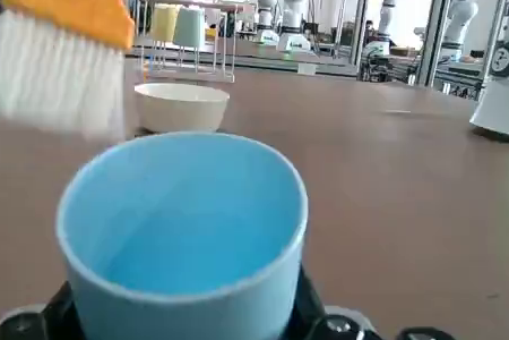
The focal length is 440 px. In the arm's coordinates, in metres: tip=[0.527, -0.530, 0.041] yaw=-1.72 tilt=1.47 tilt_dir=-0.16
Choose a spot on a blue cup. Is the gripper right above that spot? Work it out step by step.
Blue cup: pixel (184, 257)
Spot straight below the gripper: (194, 275)
Error right in the image ≈ -0.004 m
Error up in the image ≈ -0.004 m
Image right, in the arm's axes = (cos(yaw), sin(yaw)) = (cos(-1.72), sin(-1.72)) = (-0.149, -0.989)
Image up, in the arm's axes = (-sin(yaw), cos(yaw)) = (0.989, -0.149)
Move = error right × image right + error up × image up = -0.004 × (-0.149, -0.989) + (-0.004) × (0.989, -0.149) = (-0.003, 0.005) m
New position = tip + move = (0.527, -0.530) + (-0.003, 0.005) = (0.524, -0.525) m
Distance to move = √((-0.003)² + 0.005²) = 0.006 m
Lined up (within 0.02 m)? 0.006 < 0.02, so yes
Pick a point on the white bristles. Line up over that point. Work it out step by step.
White bristles: pixel (53, 76)
Spot straight below the gripper: (194, 275)
Error right in the image ≈ -0.066 m
Error up in the image ≈ 0.042 m
Image right, in the arm's axes = (cos(yaw), sin(yaw)) = (cos(-1.72), sin(-1.72)) = (-0.149, -0.989)
Image up, in the arm's axes = (-sin(yaw), cos(yaw)) = (0.989, -0.149)
Move = error right × image right + error up × image up = -0.066 × (-0.149, -0.989) + 0.042 × (0.989, -0.149) = (0.051, 0.059) m
New position = tip + move = (0.527, -0.530) + (0.051, 0.059) = (0.578, -0.471) m
Distance to move = √(0.051² + 0.059²) = 0.078 m
Lined up before the move (within 0.02 m)? 0.078 ≥ 0.02, so no
